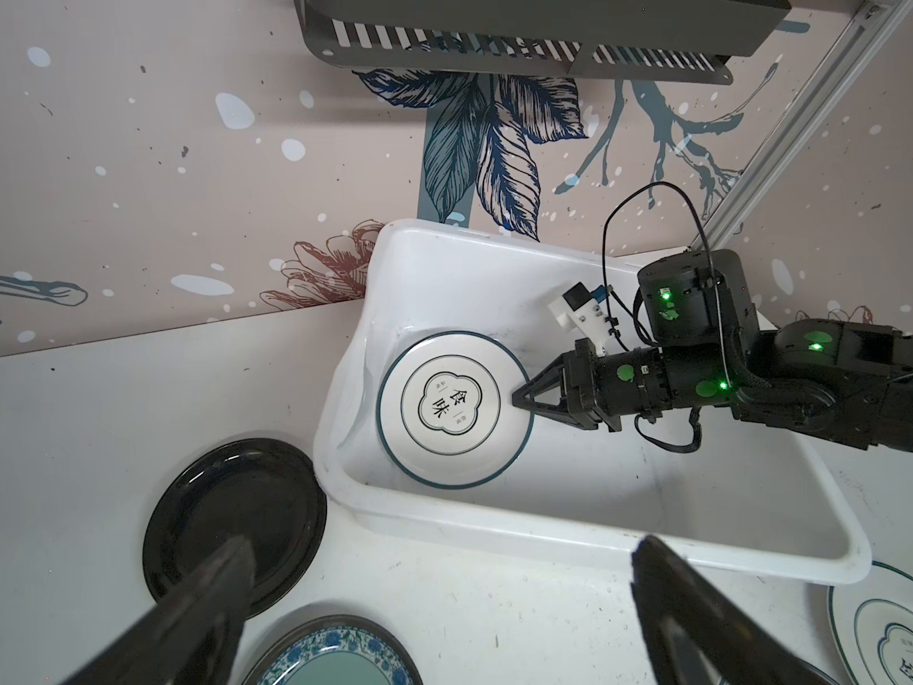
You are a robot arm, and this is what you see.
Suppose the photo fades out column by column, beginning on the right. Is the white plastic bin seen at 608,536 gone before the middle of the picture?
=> yes
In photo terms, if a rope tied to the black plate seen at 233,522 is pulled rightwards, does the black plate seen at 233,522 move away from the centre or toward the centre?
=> toward the centre
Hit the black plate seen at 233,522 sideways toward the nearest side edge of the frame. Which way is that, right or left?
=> left
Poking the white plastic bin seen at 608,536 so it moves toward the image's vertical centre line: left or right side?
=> right
